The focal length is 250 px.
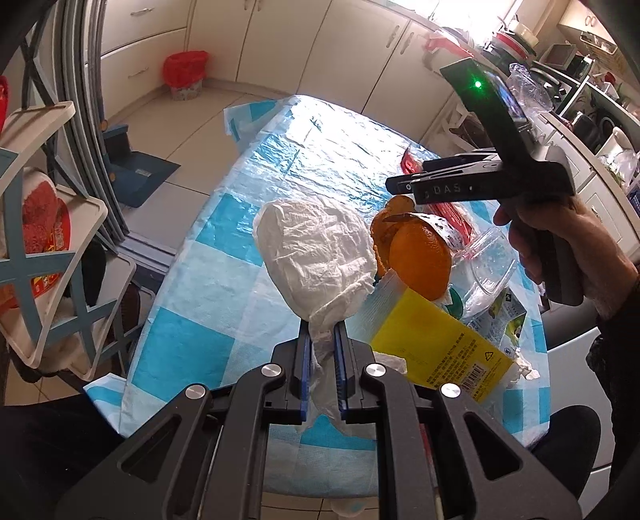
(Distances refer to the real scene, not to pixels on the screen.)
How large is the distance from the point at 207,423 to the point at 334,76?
1376 millimetres

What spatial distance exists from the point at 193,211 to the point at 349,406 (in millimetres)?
765

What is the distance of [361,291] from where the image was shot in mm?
116

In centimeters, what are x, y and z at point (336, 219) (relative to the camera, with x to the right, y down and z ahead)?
(0.9, -2.1, 12.7)

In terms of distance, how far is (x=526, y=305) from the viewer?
0.285 m

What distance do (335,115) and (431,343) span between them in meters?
0.359

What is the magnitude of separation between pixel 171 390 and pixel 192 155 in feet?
3.048

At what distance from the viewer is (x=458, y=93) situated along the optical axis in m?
0.118

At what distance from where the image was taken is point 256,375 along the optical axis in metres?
0.074

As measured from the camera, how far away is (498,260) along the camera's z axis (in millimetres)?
195

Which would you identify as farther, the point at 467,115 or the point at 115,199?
the point at 467,115

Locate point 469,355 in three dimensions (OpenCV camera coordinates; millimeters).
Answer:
(109, 69, 145)

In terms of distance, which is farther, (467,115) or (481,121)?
(467,115)

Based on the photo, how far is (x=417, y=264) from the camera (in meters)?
0.169

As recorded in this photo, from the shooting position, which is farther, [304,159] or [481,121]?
[304,159]

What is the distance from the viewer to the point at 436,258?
0.168 metres

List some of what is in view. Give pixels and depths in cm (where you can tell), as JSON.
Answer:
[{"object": "crumpled white tissue", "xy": [316, 255], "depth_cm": 11.3}, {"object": "yellow packet", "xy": [436, 347], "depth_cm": 14.8}, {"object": "shelf rack", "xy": [48, 264]}, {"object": "clear plastic bottle", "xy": [487, 264]}, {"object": "checked table", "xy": [255, 192], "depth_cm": 21.7}, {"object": "orange", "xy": [419, 255], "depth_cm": 17.0}]

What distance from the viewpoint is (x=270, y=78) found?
1057 millimetres
